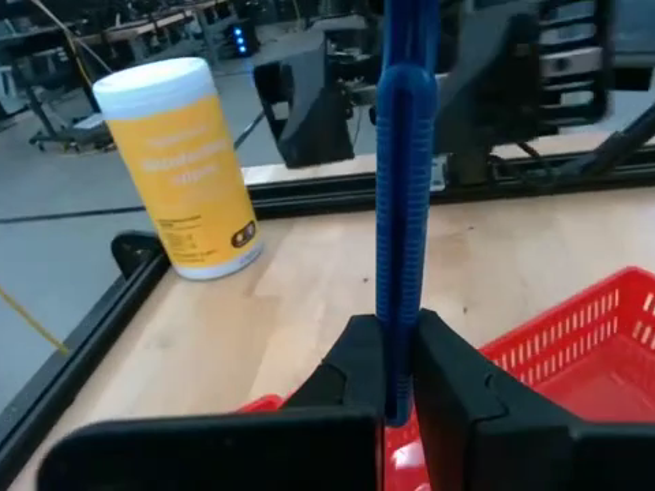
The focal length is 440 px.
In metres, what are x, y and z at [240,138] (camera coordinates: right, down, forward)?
(-0.679, -0.847, 3.556)

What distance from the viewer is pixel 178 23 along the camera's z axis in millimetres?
5041

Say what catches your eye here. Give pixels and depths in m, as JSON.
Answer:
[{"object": "red bin", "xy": [628, 340], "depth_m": 0.316}]

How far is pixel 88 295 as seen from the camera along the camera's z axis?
2146 millimetres

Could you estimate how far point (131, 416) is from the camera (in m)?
0.362

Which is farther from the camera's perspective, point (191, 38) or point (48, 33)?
point (191, 38)

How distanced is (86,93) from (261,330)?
4960 mm

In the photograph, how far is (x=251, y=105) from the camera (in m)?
4.249

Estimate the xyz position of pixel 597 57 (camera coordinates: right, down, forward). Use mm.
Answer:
(115, -80, 180)

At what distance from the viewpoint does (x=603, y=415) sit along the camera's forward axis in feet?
0.900

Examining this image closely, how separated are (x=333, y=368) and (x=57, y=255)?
288.7cm

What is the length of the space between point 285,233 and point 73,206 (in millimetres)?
3047

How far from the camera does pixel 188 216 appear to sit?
458 mm

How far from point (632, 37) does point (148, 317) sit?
81.0 cm

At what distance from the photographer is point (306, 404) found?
0.206ft

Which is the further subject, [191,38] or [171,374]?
[191,38]

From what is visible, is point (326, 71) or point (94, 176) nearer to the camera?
point (326, 71)

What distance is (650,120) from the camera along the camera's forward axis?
45.2cm
